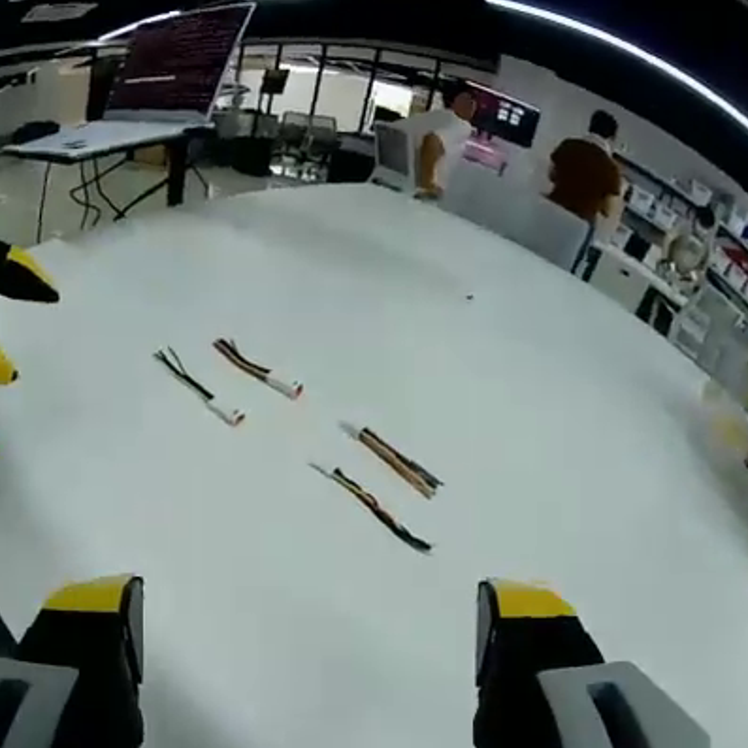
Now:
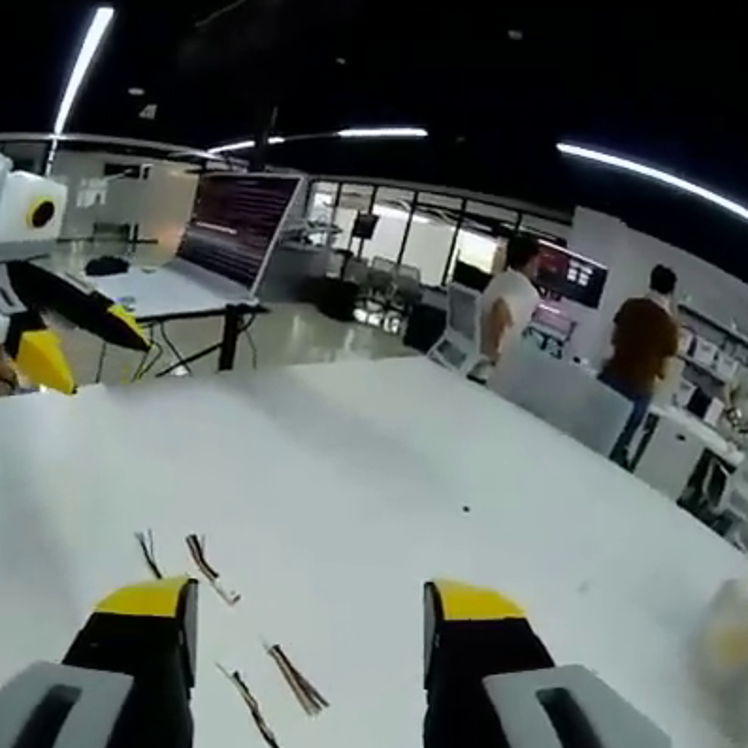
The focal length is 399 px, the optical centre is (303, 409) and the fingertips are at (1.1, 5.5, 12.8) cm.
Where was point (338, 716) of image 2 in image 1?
[456, 491]
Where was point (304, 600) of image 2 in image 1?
[367, 380]
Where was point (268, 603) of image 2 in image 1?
[339, 389]
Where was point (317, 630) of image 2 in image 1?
[394, 407]
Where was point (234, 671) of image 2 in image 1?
[334, 468]
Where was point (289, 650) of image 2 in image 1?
[377, 432]
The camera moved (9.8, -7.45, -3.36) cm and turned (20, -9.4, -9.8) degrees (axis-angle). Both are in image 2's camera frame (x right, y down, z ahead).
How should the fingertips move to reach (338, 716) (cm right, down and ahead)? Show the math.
Same point in image 1: (456, 491)
Lens distortion: large, but it mostly cancels out here
Corrected for the turn = (456, 491) rotated by (-20, 9.4, 9.8) degrees = (537, 711)
Disparity in x = 537 - 338 = 199 px
Pixels from centre = 537 - 303 = 234 px
Depth = (focal length · move right - pixels from centre · move ahead) / disparity = (399 · 9.8 - 234 · (-3.36)) / 199 = (3910.2 - (-786.24)) / 199 = 4696.44 / 199 = 23.6 cm
Right of the camera ≈ 2.6 cm
Down from the camera ≈ 23.4 cm
From the fingertips = (right, down, depth) - fingertips = (2.6, 23.4, 23.6) - (1.1, 5.5, 12.8) = (1.5, 17.9, 10.8) cm
Between the fingers? no
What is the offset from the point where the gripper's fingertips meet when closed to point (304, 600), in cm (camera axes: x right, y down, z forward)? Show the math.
Same point in image 1: (367, 380)
Lens distortion: large, but it mostly cancels out here
Corrected for the turn = (367, 380) rotated by (-20, 9.4, 9.8) degrees = (433, 542)
Disparity in x = 433 - 304 = 129 px
Pixels from centre = 433 - 303 = 130 px
Depth = (focal length · move right - pixels from centre · move ahead) / disparity = (399 · 9.8 - 130 · (-3.36)) / 129 = (3910.2 - (-436.8)) / 129 = 4347 / 129 = 33.7 cm
Right of the camera ≈ 0.1 cm
Down from the camera ≈ 17.5 cm
From the fingertips = (right, down, depth) - fingertips = (0.1, 17.5, 33.7) - (1.1, 5.5, 12.8) = (-1.0, 12.0, 20.9) cm
Between the fingers? no
